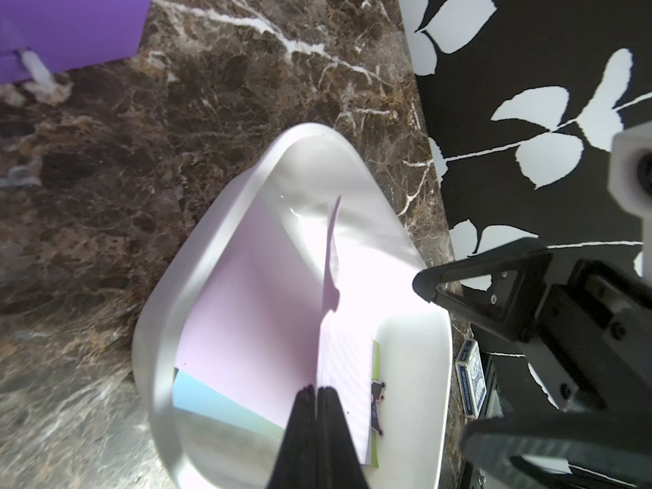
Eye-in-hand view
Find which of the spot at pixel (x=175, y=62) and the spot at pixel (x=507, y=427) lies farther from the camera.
The spot at pixel (x=175, y=62) is the farther one.
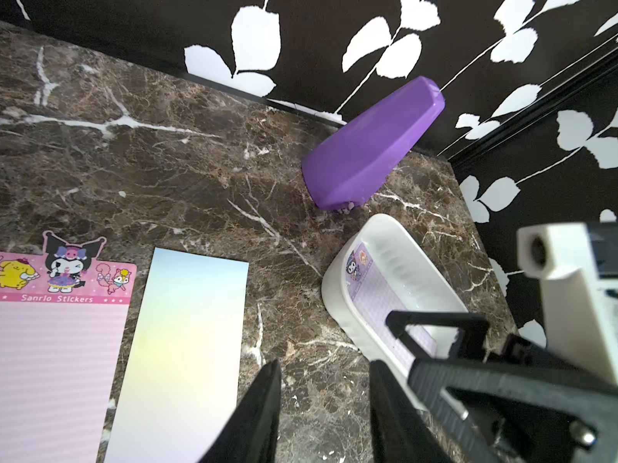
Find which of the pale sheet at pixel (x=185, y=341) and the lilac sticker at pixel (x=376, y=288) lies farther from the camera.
The lilac sticker is the farther one.
